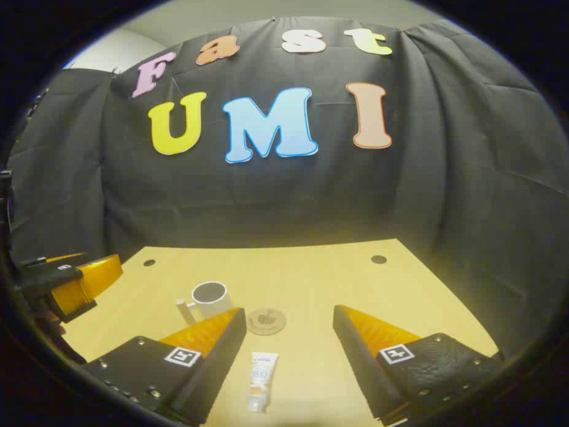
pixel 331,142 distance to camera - 0.679 meters
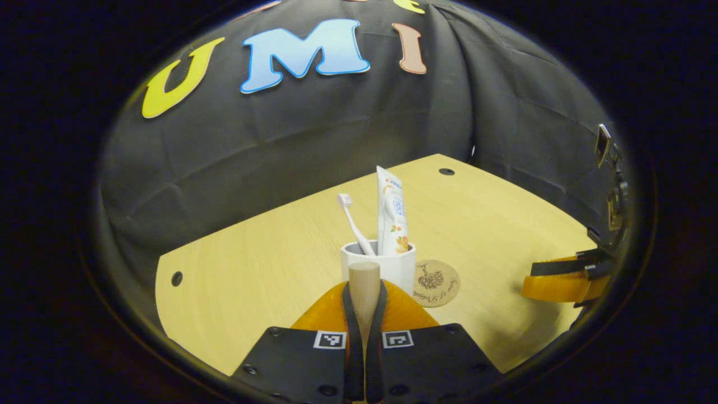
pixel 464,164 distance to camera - 0.626 meters
